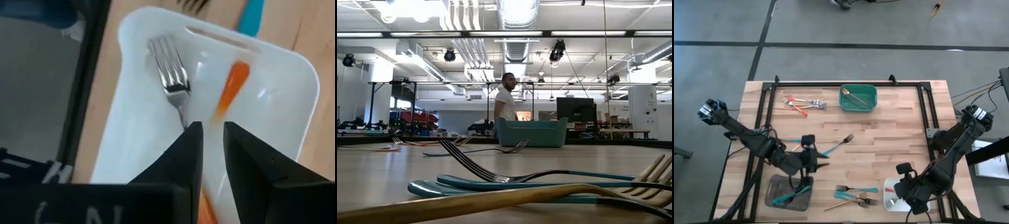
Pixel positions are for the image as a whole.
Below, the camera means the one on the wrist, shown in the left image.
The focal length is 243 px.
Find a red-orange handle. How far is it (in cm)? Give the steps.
Pixel: (229, 86)
Edges: (224, 114), (243, 62)
Size in the image = sqrt((243 - 224)**2 + (114 - 62)**2) = 55 px
Physical size ~ 5.4 cm
Depth = focal length * physical size / size in the image = 243 * 5.4 / 55 = 23.9 cm
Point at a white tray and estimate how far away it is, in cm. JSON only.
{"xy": [286, 102], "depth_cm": 23.7}
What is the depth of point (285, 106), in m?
0.237
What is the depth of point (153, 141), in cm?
23.8
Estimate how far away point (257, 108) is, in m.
0.236
